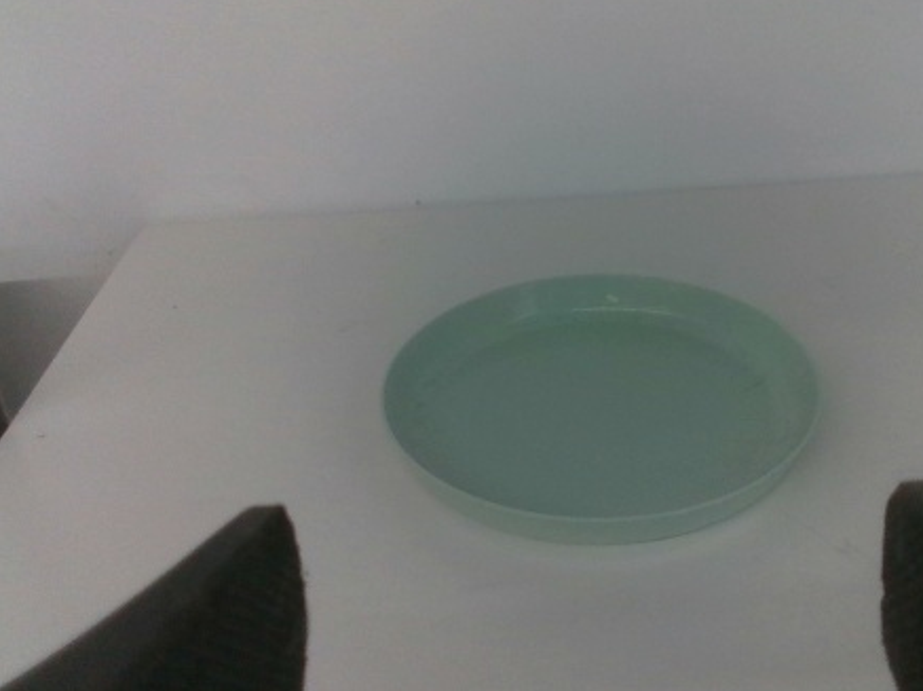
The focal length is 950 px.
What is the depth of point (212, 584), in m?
0.093
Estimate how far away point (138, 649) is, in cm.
8.2
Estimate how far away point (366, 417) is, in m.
0.424
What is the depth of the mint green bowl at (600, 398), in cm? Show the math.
Actual size ≈ 18.1 cm
Opposite edges: (385, 408), (816, 408)
Size in the image = 816 - 385 = 431 px
Depth = focal length × actual size / size in the image = 950 × 18.1 / 431 = 39.9 cm
